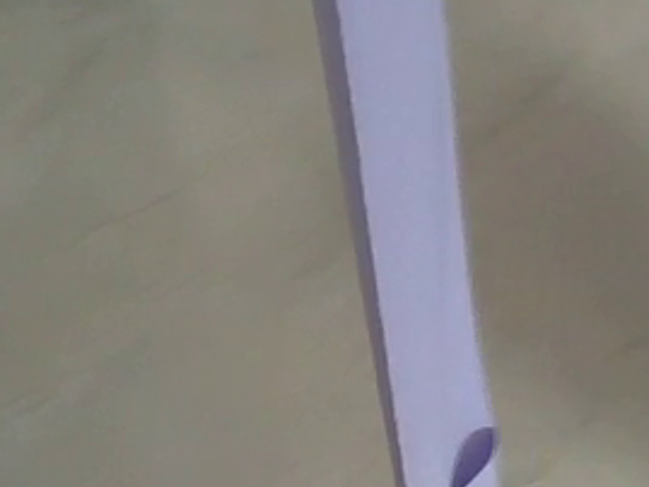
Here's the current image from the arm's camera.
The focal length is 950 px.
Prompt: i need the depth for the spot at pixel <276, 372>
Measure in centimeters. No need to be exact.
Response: 33cm

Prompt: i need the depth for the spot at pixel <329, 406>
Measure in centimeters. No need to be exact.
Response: 32cm

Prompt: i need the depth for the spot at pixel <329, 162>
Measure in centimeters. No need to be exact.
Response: 38cm

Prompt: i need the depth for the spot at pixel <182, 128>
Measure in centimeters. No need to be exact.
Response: 36cm

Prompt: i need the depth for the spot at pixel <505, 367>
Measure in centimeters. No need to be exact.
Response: 35cm

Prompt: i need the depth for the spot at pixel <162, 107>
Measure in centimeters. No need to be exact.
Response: 37cm

